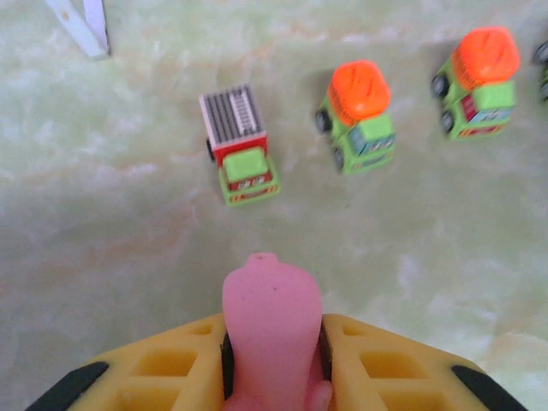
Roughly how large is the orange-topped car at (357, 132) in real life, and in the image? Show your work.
Physical size ≈ 5.5 cm
Edge pixels: (344, 64), (365, 170)
Size in the image = √((365 - 344)² + (170 - 64)²) = 108 px
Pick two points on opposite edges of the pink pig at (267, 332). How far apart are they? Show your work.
Physical size ≈ 2.2 cm
Edge pixels: (228, 332), (319, 332)
Size in the image = 319 - 228 = 91 px
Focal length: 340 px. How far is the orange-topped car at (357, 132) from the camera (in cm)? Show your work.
Depth = focal length · physical size / size in the image = 340 · 5.5 / 108 = 17.3 cm
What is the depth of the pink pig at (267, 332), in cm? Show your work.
Depth = focal length · physical size / size in the image = 340 · 2.2 / 91 = 8.2 cm
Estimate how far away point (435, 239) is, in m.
0.18
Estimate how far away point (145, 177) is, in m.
0.19
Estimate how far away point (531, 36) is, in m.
0.21
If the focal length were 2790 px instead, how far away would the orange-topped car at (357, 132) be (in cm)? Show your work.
Depth = focal length · physical size / size in the image = 2790 · 5.5 / 108 = 142.1 cm
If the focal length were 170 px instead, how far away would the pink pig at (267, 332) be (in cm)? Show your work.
Depth = focal length · physical size / size in the image = 170 · 2.2 / 91 = 4.1 cm
